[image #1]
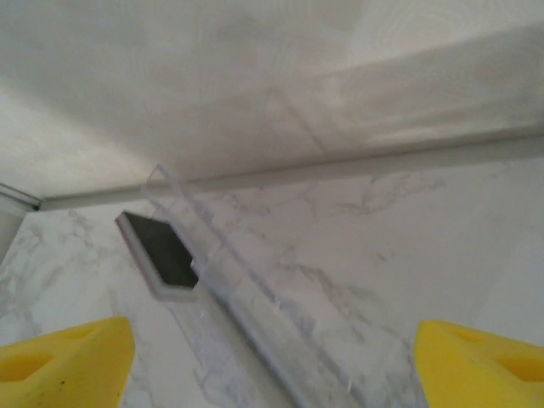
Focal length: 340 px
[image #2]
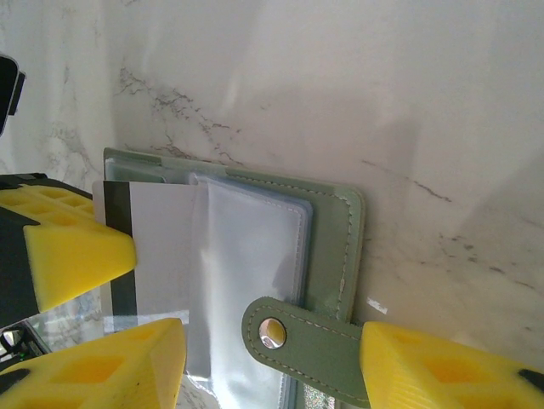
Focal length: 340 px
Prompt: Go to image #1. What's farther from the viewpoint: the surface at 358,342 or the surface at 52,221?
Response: The surface at 52,221 lies farther out.

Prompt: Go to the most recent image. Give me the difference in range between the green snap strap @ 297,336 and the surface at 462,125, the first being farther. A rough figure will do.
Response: Approximately 3cm.

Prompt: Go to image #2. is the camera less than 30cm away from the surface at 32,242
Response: yes

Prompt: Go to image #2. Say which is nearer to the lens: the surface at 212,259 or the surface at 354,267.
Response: Should be the surface at 354,267.

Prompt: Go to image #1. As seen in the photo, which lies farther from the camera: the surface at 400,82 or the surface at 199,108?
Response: It's the surface at 199,108.

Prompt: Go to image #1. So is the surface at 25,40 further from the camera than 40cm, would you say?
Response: no

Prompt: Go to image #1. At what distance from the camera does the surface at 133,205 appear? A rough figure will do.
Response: It's about 42cm away.

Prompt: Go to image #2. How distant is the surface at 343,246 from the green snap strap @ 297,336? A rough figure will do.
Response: Just about 3cm.

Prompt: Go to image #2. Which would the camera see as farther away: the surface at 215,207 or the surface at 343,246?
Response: The more distant is the surface at 215,207.

